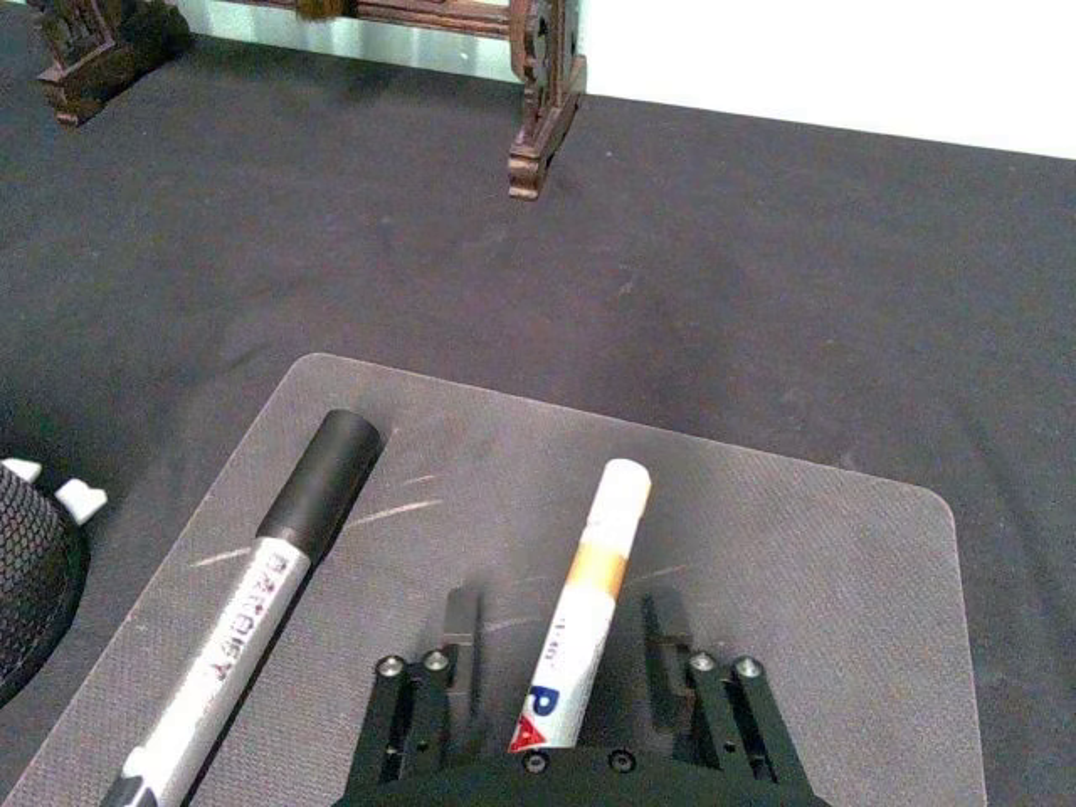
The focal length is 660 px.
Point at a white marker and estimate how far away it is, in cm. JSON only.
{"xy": [555, 706], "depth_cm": 14.6}
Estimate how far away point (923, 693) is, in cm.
17.1
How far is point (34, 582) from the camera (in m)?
0.177
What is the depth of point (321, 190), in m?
0.309
